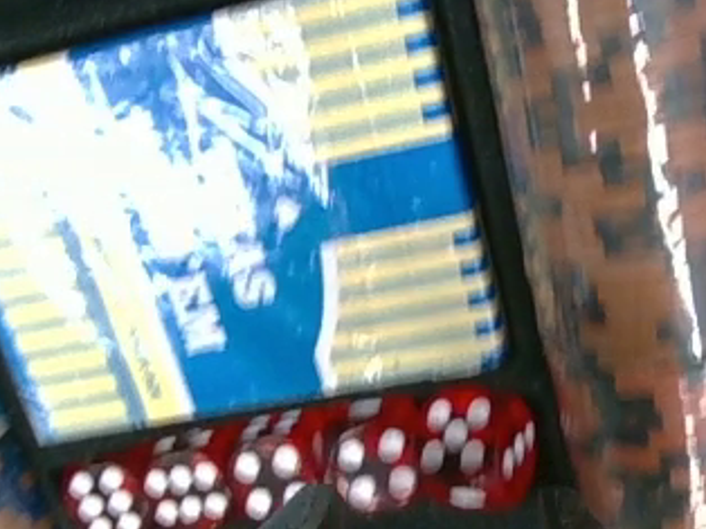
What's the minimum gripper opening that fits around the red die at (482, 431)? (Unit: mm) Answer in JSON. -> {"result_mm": 20}
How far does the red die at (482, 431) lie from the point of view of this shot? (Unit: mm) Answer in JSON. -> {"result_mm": 171}
